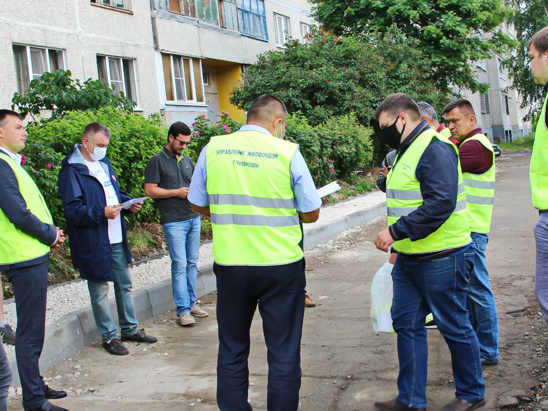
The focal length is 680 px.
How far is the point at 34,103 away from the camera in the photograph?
36.7ft

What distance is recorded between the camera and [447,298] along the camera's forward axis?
4.04m

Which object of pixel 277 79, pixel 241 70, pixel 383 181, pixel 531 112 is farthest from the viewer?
pixel 531 112

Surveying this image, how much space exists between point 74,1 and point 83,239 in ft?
51.3

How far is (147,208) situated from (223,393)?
7.24m

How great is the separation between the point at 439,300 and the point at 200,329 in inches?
127

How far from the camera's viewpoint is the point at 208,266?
8818 mm

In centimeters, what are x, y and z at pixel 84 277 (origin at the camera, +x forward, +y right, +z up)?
(584, -158, -61)

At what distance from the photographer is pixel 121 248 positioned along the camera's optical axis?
20.1 feet

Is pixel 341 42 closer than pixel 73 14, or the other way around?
pixel 73 14

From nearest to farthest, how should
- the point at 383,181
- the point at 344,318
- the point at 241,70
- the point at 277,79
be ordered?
the point at 383,181 → the point at 344,318 → the point at 277,79 → the point at 241,70

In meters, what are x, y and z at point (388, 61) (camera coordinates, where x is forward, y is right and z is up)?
(24.64, 4.13, 5.19)

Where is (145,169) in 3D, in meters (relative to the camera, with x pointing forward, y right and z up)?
(7.16, -1.31, 0.36)

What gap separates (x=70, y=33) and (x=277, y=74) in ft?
22.6

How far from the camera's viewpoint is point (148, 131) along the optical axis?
35.4 feet

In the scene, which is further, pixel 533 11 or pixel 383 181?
pixel 533 11

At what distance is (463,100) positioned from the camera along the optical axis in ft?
17.8

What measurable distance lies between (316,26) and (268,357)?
26.6 m

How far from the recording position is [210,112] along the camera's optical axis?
92.0 ft

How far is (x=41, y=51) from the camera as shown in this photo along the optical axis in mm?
18761

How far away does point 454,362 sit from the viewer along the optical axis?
419 centimetres

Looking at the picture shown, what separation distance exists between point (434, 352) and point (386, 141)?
2.03 m

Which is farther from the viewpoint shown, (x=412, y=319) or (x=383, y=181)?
(x=383, y=181)
